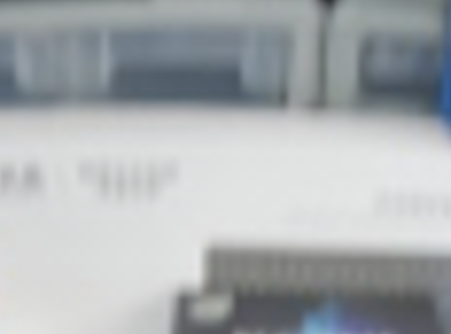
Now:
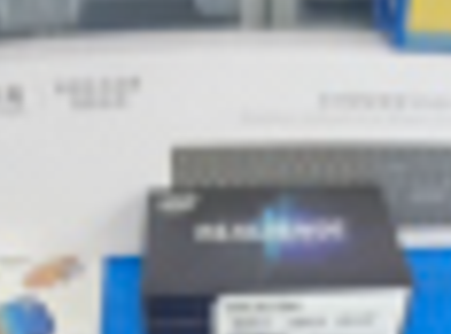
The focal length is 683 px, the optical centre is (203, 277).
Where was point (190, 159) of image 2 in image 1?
[227, 259]
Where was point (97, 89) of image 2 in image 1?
[126, 175]
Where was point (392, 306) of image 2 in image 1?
out of view
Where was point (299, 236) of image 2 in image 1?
out of view
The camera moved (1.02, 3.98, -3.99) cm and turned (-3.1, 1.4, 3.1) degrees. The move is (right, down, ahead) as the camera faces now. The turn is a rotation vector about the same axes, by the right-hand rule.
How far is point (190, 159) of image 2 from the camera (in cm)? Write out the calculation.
In image 1: (227, 259)
Lens distortion: small
Without the rotation = (227, 259) rotated by (3.1, -1.4, -3.1) degrees = (208, 221)
Disparity in y = 221 - 159 = 62 px
Pixels from centre = 221 - 277 = -56 px
Depth = (focal length · move down - pixels from centre · move ahead) / disparity = (683 · 3.98 - (-56) · (-3.99)) / 62 = (2718.34 - 223.44) / 62 = 2494.9 / 62 = 40.2 cm
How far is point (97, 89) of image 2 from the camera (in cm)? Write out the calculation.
In image 1: (126, 175)
Lens distortion: too large to triangulate
Depth ≈ 37.3 cm
